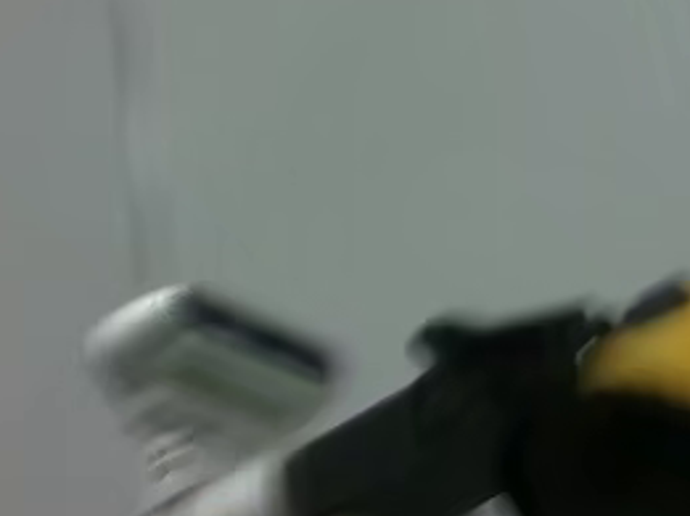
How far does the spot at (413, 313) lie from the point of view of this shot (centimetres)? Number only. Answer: 90.2
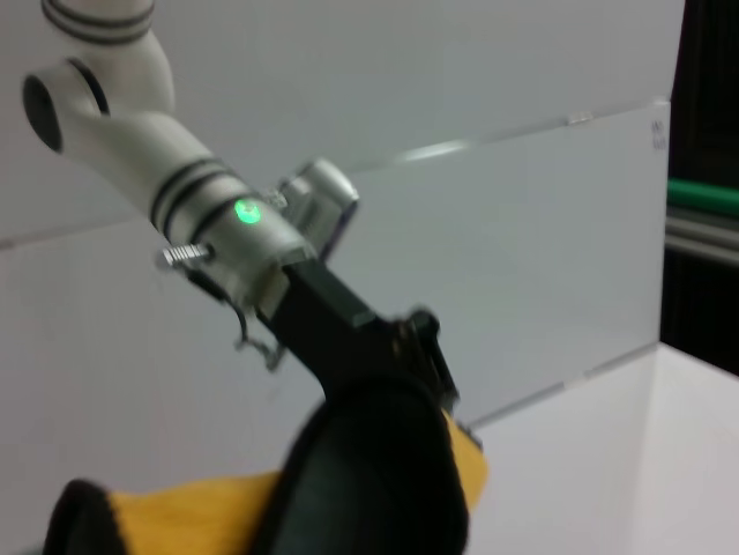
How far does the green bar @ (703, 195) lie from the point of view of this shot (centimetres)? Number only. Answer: 166.2
